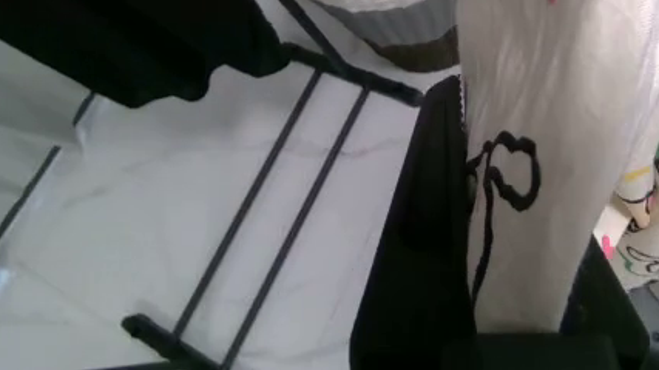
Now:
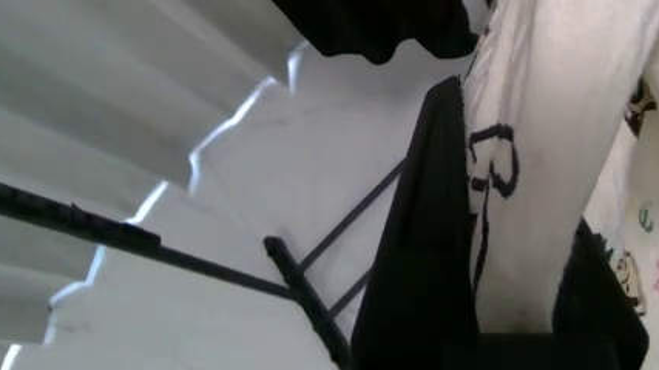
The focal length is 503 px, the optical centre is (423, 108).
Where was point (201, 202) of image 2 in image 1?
[22, 311]
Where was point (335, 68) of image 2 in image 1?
[146, 117]
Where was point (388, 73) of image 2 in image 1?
[208, 107]
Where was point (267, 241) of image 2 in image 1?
[126, 322]
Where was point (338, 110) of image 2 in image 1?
[164, 158]
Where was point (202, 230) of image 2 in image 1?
[37, 343]
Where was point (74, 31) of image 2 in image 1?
out of view
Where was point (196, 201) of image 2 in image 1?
[17, 314]
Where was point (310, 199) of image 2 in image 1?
[162, 261]
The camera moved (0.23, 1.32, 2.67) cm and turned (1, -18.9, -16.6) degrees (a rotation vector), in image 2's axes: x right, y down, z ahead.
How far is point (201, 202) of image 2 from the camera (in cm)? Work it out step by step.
In image 1: (22, 311)
Lens distortion: small
Corrected for the turn = (22, 311) rotated by (-1, 18.9, 16.6) degrees = (208, 203)
Shift in x = 208 - 201 = 7 px, too small to triangulate
Estimated depth ~ 141.9 cm
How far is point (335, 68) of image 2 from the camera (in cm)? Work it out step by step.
In image 1: (146, 117)
Lens distortion: small
Corrected for the turn = (146, 117) rotated by (-1, 18.9, 16.6) degrees = (339, 76)
Shift in y = 76 - 68 = 8 px, too small to triangulate
Estimated depth ~ 148.0 cm
